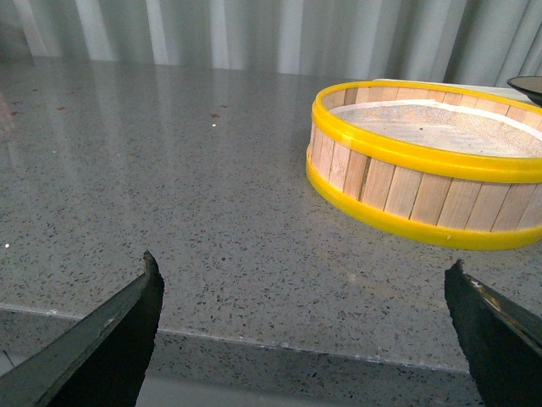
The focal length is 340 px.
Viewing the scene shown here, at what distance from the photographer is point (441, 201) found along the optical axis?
219mm

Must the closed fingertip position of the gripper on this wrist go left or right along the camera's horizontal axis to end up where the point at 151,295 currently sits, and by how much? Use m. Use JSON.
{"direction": "left", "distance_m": 0.041}

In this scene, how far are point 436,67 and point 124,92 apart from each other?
24.60 inches

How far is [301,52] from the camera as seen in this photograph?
72.3 cm

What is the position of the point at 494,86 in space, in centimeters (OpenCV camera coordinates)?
(47.5, -25.9, 71.2)

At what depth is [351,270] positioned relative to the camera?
21.0 cm

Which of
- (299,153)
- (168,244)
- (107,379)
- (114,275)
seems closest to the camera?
(107,379)

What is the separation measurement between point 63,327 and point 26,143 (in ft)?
0.895

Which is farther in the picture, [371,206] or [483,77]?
[483,77]

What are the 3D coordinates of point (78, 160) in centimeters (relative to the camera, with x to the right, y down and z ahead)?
(-18.7, -4.7, 32.7)

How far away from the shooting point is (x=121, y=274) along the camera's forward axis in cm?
19.7

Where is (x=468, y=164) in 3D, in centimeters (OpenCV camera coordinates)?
(11.9, -2.6, 20.2)

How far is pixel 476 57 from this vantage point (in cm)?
69.5

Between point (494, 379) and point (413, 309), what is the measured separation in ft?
0.351

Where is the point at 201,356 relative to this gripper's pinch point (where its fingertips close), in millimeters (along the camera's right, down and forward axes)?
(-44, 54, 70)

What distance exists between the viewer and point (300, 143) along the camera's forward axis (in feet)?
1.288

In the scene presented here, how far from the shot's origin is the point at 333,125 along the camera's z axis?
249 millimetres

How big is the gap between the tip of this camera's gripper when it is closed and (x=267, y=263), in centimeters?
11.1

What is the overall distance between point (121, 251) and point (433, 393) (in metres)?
0.192

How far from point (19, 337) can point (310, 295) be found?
0.161m

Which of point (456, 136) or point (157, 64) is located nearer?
point (456, 136)

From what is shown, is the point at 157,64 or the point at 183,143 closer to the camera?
the point at 183,143

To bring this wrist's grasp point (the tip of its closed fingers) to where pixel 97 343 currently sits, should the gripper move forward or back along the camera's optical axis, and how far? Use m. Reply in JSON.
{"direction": "back", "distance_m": 0.034}

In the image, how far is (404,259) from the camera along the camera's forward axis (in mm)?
220

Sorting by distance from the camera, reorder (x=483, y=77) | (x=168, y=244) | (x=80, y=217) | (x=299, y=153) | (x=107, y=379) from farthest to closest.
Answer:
(x=483, y=77) > (x=299, y=153) > (x=80, y=217) > (x=168, y=244) > (x=107, y=379)

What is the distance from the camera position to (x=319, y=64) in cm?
75.4

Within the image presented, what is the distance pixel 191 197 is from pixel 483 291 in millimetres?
225
